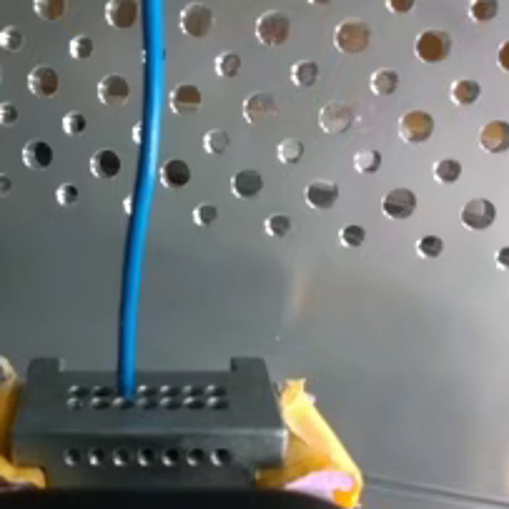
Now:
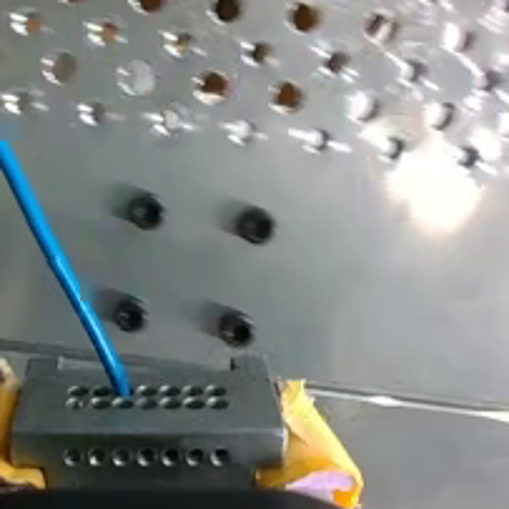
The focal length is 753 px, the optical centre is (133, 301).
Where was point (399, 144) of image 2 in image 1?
out of view
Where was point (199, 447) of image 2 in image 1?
moved
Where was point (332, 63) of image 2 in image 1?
out of view
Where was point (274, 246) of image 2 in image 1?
out of view
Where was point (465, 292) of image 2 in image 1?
out of view
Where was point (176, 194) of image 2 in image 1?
out of view
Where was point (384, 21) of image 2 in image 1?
out of view
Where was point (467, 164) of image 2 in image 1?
out of view
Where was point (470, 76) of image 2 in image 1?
out of view
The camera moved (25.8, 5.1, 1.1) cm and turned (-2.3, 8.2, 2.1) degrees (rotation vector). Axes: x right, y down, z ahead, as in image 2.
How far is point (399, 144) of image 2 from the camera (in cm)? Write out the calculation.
Match in image 1: out of view, so can't triangulate
Depth ≈ 20.1 cm
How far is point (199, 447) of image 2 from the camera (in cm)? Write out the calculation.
Match in image 1: it moved, so can't triangulate
Depth ≈ 11.1 cm
